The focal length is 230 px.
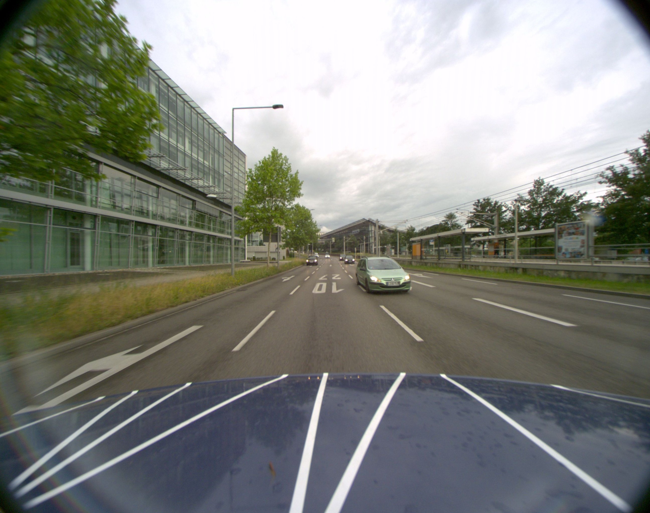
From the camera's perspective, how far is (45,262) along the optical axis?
13.0 metres

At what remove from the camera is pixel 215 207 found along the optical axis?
2980 centimetres

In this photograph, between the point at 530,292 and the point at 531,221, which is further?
the point at 531,221

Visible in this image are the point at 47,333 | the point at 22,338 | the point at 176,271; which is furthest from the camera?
the point at 176,271

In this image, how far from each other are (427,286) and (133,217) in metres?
21.9

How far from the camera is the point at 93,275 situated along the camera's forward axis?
14316mm

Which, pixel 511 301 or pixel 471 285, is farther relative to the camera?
pixel 471 285

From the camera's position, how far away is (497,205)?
1765 inches

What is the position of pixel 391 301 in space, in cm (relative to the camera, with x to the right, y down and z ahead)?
(236, 155, 832)

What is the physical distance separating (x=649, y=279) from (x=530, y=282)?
3.47 m

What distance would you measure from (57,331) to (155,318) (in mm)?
1968

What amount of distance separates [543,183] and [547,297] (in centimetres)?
3955

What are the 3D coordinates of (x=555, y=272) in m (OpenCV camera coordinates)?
(11.97, 0.71, 11.92)

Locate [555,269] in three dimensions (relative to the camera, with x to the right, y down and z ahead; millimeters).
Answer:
(11945, 558, 11878)

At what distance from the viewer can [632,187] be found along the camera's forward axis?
2298 centimetres

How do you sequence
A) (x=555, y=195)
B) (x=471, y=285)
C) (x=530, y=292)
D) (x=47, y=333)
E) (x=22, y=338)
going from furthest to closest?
(x=555, y=195), (x=471, y=285), (x=530, y=292), (x=47, y=333), (x=22, y=338)

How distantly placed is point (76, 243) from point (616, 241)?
172 ft

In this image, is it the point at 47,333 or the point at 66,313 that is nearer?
the point at 47,333

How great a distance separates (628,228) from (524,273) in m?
22.7

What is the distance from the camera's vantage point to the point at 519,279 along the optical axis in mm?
12477

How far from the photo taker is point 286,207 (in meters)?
22.9

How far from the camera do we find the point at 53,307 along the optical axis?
5.37m

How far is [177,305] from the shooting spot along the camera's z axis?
7755 millimetres
